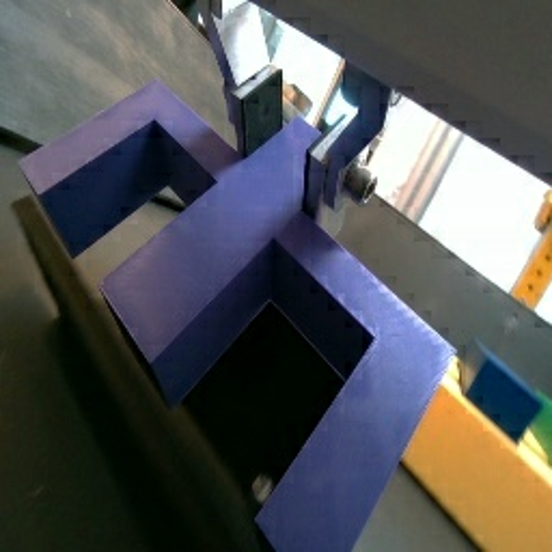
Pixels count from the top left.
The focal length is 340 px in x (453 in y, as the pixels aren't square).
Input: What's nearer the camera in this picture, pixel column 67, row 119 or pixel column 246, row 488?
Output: pixel column 246, row 488
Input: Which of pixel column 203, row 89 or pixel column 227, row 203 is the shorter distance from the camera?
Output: pixel column 227, row 203
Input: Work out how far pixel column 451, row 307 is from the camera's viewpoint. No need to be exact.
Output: 50 cm
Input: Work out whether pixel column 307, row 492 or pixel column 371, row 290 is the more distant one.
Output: pixel column 371, row 290
